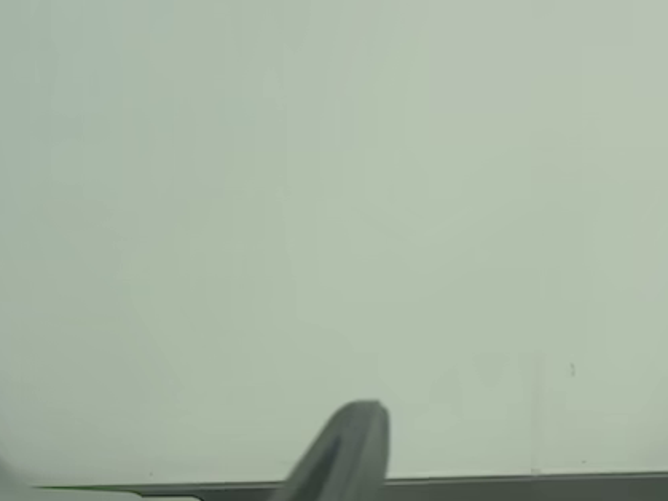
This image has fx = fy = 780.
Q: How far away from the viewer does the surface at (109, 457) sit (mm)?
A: roughly 683 mm
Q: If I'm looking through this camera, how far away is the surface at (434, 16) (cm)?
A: roughly 50.1 cm
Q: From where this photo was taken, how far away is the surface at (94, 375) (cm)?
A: roughly 64.7 cm
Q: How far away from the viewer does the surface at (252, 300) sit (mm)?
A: roughly 602 mm
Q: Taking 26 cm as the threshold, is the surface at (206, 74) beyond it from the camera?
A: yes
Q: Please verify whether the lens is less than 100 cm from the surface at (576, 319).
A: yes
